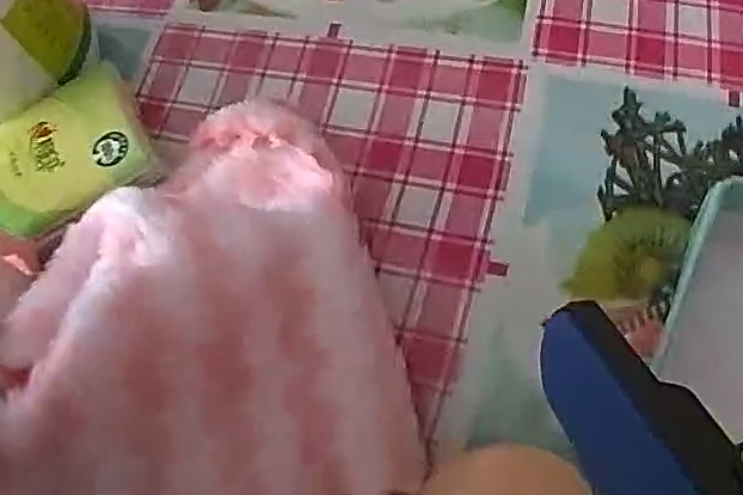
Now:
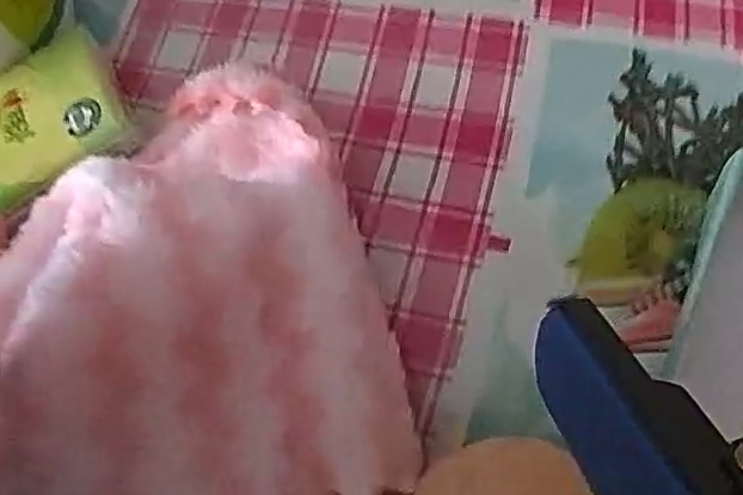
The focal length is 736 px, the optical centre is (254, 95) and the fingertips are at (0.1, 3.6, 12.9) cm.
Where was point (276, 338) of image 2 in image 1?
[293, 354]
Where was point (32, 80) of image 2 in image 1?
[61, 112]
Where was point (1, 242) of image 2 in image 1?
[35, 264]
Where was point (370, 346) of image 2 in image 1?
[380, 361]
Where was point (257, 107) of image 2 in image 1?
[275, 141]
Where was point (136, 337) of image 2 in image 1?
[166, 353]
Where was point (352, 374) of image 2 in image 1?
[363, 388]
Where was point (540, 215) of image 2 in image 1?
[536, 242]
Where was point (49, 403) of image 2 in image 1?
[87, 412]
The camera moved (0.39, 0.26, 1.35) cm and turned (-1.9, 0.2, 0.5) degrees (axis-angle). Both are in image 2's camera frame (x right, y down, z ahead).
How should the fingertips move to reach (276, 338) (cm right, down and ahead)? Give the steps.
In image 1: (293, 354)
Lens distortion: too large to triangulate
Depth by eye ≈ 13.2 cm
Right of the camera = (x - centre x) · depth / focal length = (276 - 254) · 13.2 / 736 = 0.4 cm
Down from the camera = (y - centre y) · depth / focal length = (338 - 95) · 13.2 / 736 = 4.4 cm
From the fingertips = (right, down, depth) - fingertips = (0.4, 4.4, 13.2) - (0.1, 3.6, 12.9) = (0.3, 0.8, 0.3) cm
Would closing now pinch that exact spot? yes
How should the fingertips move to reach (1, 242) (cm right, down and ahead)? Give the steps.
In image 1: (35, 264)
Lens distortion: too large to triangulate
Depth by eye ≈ 17.4 cm
Right of the camera ≈ -6.3 cm
Down from the camera ≈ 3.7 cm
From the fingertips = (right, down, depth) - fingertips = (-6.3, 3.7, 17.4) - (0.1, 3.6, 12.9) = (-6.4, 0.1, 4.5) cm
Would closing now pinch that exact spot? no
